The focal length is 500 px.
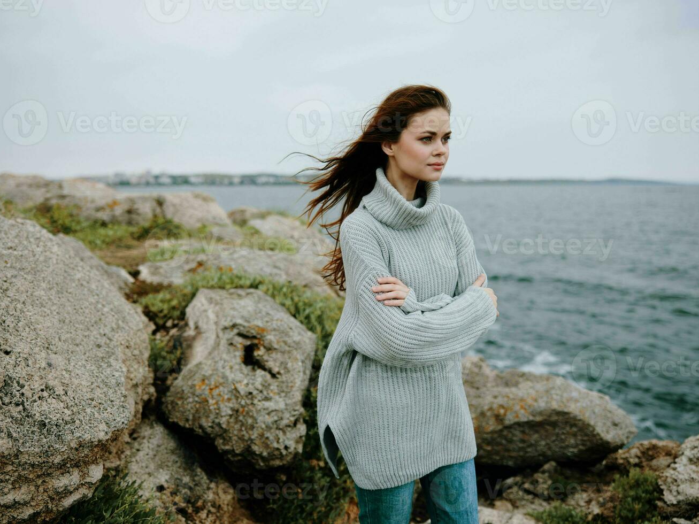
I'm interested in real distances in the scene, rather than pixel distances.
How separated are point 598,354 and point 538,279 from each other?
41.8ft

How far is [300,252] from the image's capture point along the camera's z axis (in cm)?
1070

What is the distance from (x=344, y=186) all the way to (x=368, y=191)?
0.20m

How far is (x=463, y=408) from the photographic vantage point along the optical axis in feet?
10.9

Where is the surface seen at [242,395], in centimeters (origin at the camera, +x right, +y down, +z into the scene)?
(-95, 119, 443)

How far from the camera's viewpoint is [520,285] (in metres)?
26.2

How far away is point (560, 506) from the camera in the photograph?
5045mm

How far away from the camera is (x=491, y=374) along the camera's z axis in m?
7.48

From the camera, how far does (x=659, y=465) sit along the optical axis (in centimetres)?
509

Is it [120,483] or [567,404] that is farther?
[567,404]

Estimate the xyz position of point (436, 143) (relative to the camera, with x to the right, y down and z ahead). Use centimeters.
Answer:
(55, -75, 316)

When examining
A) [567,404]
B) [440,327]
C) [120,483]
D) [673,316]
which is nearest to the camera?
[440,327]

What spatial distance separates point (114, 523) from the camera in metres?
3.36

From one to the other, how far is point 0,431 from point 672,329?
2056cm

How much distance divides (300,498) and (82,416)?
7.88 feet

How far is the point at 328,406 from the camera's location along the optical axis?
3.32 meters

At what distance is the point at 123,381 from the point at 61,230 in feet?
28.9

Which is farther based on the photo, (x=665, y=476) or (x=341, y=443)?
(x=665, y=476)

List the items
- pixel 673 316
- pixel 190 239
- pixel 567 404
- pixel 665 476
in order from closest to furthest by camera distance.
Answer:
pixel 665 476 → pixel 567 404 → pixel 190 239 → pixel 673 316

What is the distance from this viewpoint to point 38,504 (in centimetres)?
294

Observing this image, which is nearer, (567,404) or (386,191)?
(386,191)

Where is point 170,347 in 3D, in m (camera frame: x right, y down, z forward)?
(-1.87, 0.89, 5.19)

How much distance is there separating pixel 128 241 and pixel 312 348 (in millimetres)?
6971
